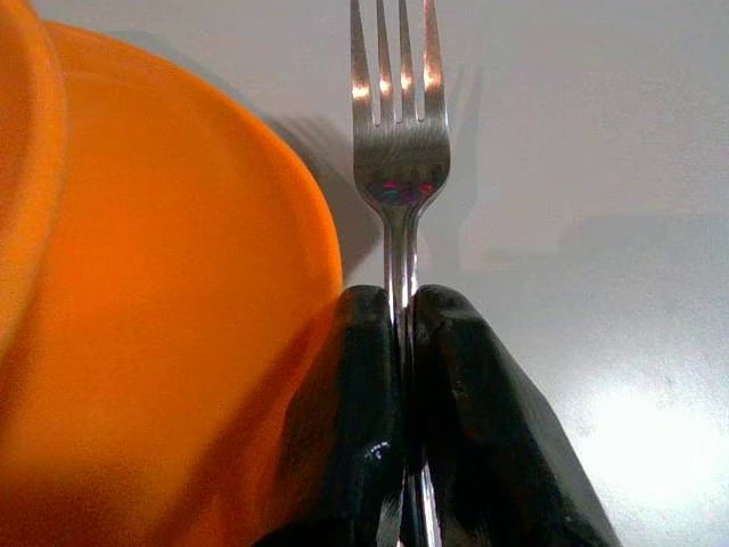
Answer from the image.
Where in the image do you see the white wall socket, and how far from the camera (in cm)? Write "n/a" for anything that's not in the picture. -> n/a
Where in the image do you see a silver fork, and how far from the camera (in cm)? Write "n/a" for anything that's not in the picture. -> column 399, row 148, 12 centimeters
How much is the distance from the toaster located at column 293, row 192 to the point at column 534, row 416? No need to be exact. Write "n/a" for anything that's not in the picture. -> n/a
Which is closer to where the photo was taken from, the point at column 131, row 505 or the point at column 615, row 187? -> The point at column 131, row 505 is closer.
